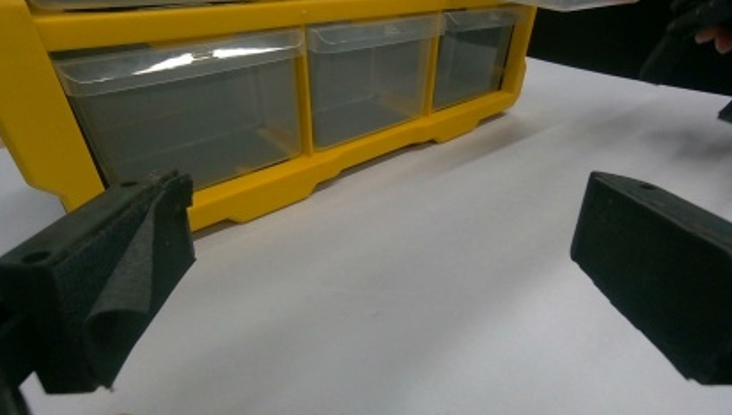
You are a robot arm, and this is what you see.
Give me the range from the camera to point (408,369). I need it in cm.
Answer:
16.1 cm
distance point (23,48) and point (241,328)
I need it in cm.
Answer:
13.9 cm
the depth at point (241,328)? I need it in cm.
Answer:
17.6 cm
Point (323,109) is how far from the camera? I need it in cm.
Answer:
25.5 cm
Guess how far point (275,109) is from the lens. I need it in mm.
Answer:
230 mm
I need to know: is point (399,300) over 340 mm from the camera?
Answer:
nope
